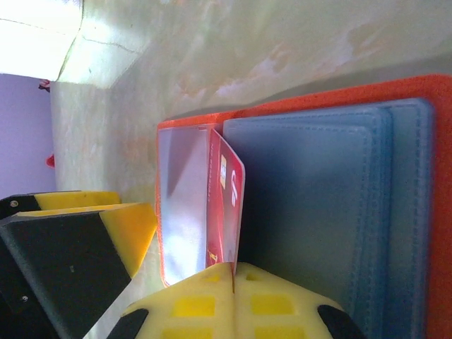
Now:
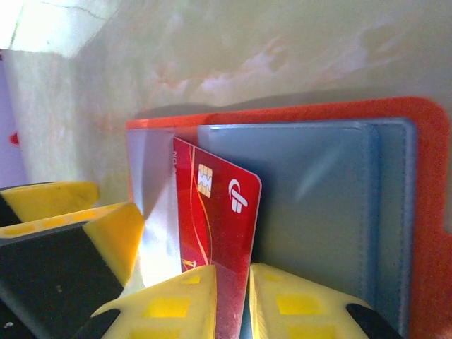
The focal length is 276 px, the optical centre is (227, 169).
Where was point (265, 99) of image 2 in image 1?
[270, 97]
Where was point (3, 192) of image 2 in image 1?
[36, 195]
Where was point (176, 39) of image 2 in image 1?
[198, 55]
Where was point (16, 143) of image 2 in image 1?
[52, 164]
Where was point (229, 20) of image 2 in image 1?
[242, 35]
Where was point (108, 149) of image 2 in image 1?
[133, 159]
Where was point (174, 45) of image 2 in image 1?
[195, 60]
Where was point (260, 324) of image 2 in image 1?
moved
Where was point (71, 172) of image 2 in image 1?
[98, 185]
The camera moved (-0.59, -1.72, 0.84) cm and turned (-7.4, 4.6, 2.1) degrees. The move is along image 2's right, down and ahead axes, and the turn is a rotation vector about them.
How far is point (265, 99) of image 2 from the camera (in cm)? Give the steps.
Same point in image 1: (270, 97)
Lens distortion: small
With the camera's turn undone = (270, 97) rotated by (7.4, -4.6, -2.1) degrees = (245, 57)
Shift in y = 57 - 99 = -42 px
Pixels from centre = 57 - 169 = -112 px
Depth = (focal length * move down - pixels from centre * move ahead) / shift = (276 * (-1.72) - (-112) * 0.84) / (-42) = (-474.72 - (-94.08)) / (-42) = -380.64 / (-42) = 9.1 cm
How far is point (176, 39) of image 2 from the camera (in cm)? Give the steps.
Same point in image 1: (198, 55)
Lens distortion: small
With the camera's turn undone = (198, 55) rotated by (7.4, -4.6, -2.1) degrees = (167, 10)
Shift in y = 10 - 39 = -29 px
Pixels from centre = 10 - 169 = -159 px
Depth = (focal length * move down - pixels from centre * move ahead) / shift = (276 * (-1.72) - (-159) * 0.84) / (-29) = (-474.72 - (-133.56)) / (-29) = -341.16 / (-29) = 11.8 cm
